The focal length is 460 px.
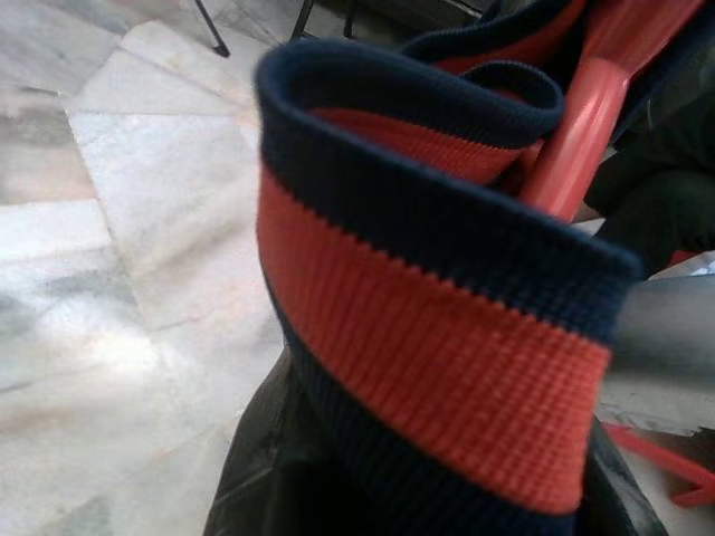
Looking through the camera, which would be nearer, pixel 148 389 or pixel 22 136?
pixel 148 389

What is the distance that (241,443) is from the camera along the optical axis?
0.07 metres

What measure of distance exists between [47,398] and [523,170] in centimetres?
79.5

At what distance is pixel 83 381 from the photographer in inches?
26.98

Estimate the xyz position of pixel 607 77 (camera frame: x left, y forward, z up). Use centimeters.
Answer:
(-3.8, 7.0, 2.9)

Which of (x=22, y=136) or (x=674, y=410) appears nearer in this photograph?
(x=674, y=410)

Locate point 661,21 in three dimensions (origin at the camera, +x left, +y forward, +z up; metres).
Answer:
(-0.046, 0.069, 0.038)

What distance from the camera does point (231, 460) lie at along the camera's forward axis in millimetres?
67

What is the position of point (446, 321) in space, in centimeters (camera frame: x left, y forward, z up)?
(-1.0, 5.2, -0.6)

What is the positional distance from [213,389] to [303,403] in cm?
74.0

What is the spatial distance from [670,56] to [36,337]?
0.85 metres

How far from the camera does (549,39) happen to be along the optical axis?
0.254 ft

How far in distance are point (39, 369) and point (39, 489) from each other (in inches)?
6.69

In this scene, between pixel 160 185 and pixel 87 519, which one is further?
pixel 160 185

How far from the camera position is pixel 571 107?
0.07m

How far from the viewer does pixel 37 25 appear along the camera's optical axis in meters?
1.00

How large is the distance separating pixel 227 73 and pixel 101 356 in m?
0.73

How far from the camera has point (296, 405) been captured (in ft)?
0.21

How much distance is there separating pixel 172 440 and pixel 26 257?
0.40 m

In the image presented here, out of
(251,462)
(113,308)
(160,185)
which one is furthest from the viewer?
(160,185)

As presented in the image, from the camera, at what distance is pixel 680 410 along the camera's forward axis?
0.26 meters

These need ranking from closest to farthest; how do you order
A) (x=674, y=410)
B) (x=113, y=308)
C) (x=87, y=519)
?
(x=674, y=410), (x=87, y=519), (x=113, y=308)

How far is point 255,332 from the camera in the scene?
809 mm
